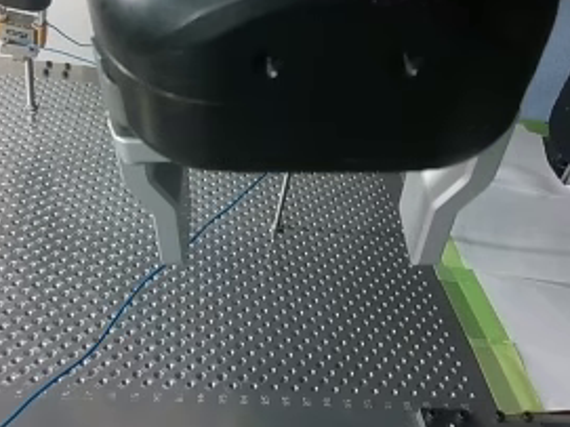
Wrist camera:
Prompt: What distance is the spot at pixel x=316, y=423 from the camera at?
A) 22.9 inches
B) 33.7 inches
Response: A

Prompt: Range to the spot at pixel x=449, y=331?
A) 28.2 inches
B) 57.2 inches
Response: A

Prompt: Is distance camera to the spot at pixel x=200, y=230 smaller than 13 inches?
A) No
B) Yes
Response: A

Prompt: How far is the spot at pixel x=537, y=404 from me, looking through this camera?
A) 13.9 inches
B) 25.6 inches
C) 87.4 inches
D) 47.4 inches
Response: B

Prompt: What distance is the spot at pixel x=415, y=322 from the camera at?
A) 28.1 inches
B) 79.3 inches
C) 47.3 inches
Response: A

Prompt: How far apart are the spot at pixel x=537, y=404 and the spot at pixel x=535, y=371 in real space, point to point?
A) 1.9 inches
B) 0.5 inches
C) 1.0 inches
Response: A

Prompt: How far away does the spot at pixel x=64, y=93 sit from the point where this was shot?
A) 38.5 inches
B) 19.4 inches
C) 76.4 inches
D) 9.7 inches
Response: A

